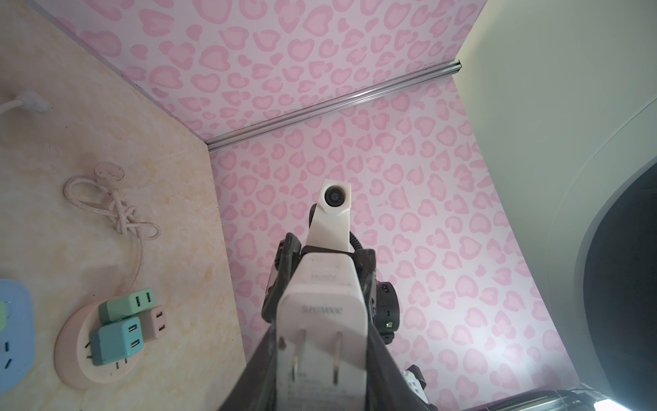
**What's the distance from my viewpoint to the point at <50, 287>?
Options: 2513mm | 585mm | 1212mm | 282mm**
282mm

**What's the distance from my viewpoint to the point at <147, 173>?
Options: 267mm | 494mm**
494mm

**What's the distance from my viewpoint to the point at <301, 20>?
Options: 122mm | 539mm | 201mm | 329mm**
539mm

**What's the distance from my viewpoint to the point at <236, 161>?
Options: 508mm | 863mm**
863mm

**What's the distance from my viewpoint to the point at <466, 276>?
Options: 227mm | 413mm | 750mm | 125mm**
750mm

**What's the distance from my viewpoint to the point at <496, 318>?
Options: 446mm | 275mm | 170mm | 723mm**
723mm

